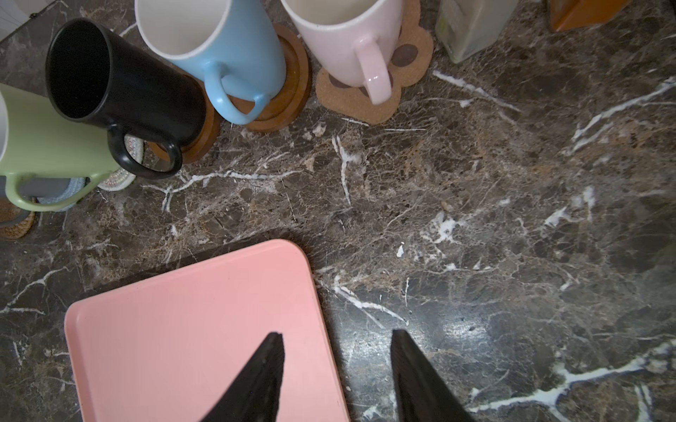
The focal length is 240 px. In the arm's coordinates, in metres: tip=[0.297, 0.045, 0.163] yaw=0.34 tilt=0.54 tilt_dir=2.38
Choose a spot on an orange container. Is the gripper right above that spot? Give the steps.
Orange container: pixel (581, 14)
Where the gripper would land: (374, 263)
Error right in the picture ≈ 0.163 m
Error up in the picture ≈ 0.194 m
Picture right, in the arm's axes = (cos(yaw), sin(yaw)) = (cos(0.34), sin(0.34)) = (0.943, 0.333)
Picture up, in the arm's axes = (-sin(yaw), cos(yaw)) = (-0.333, 0.943)
Move = error right · picture right + error up · picture up = 0.163 · (0.943, 0.333) + 0.194 · (-0.333, 0.943) = (0.089, 0.237) m
Goal = tip + move = (0.297, 0.045) + (0.089, 0.237) = (0.386, 0.282) m
Distance to move = √(0.089² + 0.237²) = 0.253 m
Lined up (within 0.02 m)? 0.253 ≥ 0.02, so no
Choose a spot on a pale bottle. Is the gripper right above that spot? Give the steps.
Pale bottle: pixel (472, 29)
Where the gripper would land: (374, 263)
Error right in the picture ≈ 0.079 m
Error up in the picture ≈ 0.178 m
Picture right, in the arm's axes = (cos(yaw), sin(yaw)) = (cos(0.34), sin(0.34)) = (0.943, 0.333)
Picture up, in the arm's axes = (-sin(yaw), cos(yaw)) = (-0.333, 0.943)
Move = error right · picture right + error up · picture up = 0.079 · (0.943, 0.333) + 0.178 · (-0.333, 0.943) = (0.015, 0.194) m
Goal = tip + move = (0.297, 0.045) + (0.015, 0.194) = (0.312, 0.239) m
Distance to move = √(0.015² + 0.194²) = 0.195 m
Lined up (within 0.02 m)? 0.195 ≥ 0.02, so no
